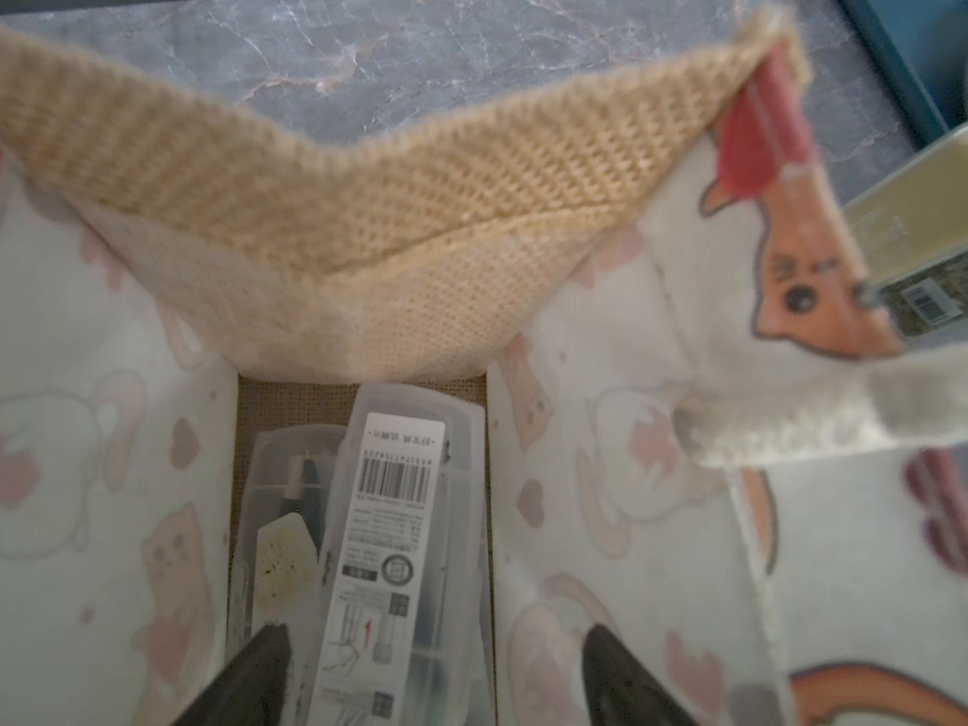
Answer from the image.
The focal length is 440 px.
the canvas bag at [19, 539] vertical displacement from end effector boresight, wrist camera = Up by 29 mm.
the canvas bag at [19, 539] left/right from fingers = Left by 78 mm.
